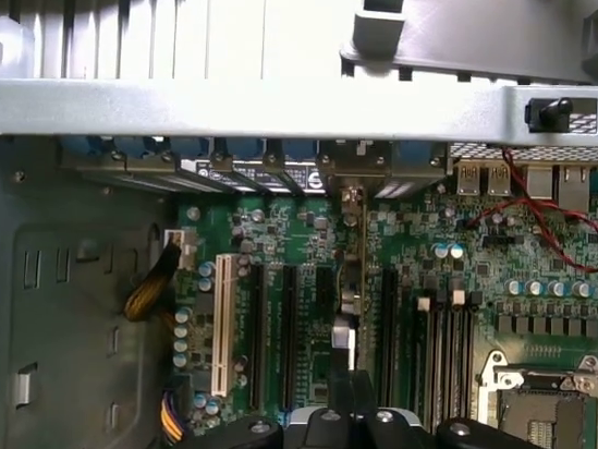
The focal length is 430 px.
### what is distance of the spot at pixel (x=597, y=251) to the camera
Approximately 25.6 cm

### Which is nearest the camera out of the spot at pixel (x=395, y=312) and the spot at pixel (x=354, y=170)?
The spot at pixel (x=354, y=170)

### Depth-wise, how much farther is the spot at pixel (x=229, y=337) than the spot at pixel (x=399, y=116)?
Approximately 14.6 cm

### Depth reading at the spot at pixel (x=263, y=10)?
Approximately 29.8 cm

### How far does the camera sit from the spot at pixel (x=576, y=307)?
Approximately 25.6 cm

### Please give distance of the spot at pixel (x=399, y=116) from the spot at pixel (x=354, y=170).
Approximately 4.5 cm

